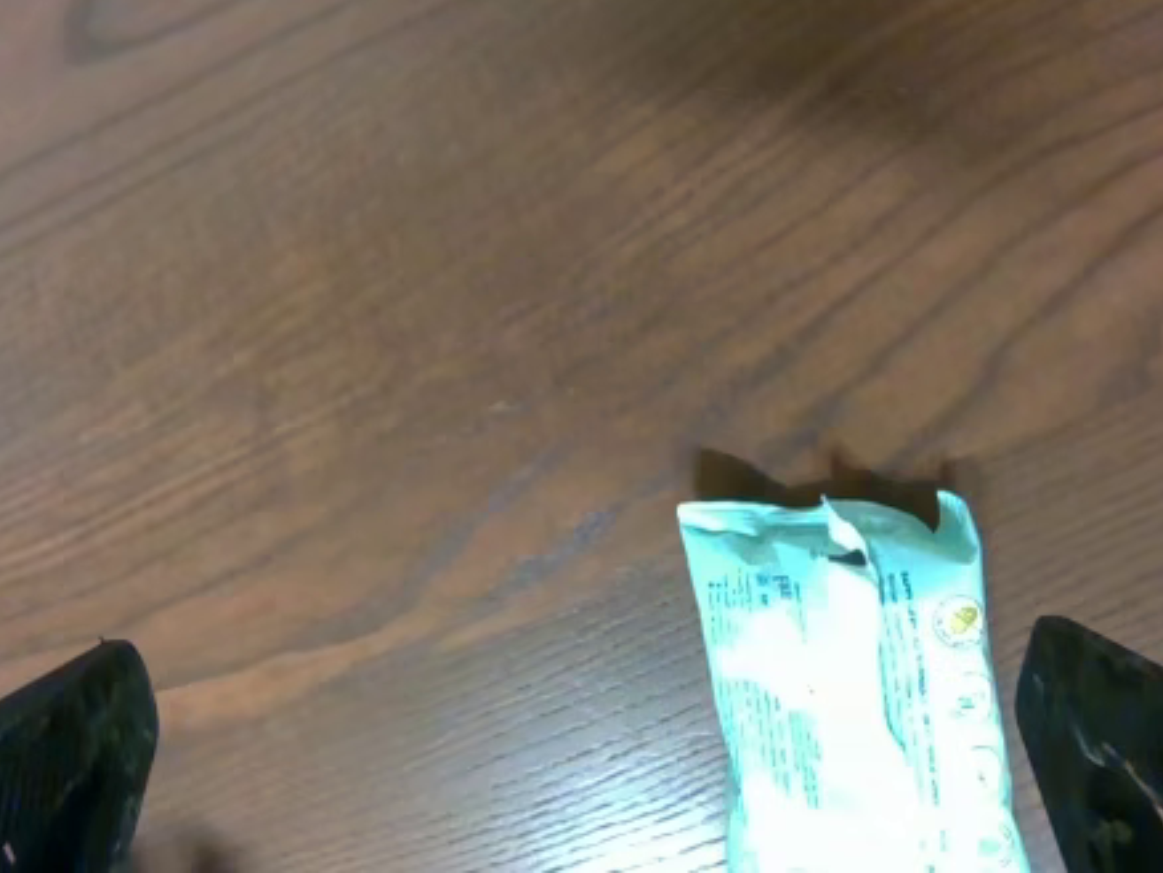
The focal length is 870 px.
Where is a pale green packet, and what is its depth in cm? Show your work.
Location: (843, 598)
Edge pixels: (717, 707), (990, 668)
Apparent span = sqrt((990 - 717)^2 + (707 - 668)^2) = 276 px
Physical span: about 6.9 cm
Distance = focal length * physical span / apparent span = 870 * 6.9 / 276 = 21.8 cm
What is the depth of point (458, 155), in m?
0.28
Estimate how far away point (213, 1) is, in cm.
30.4
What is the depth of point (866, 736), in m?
0.22
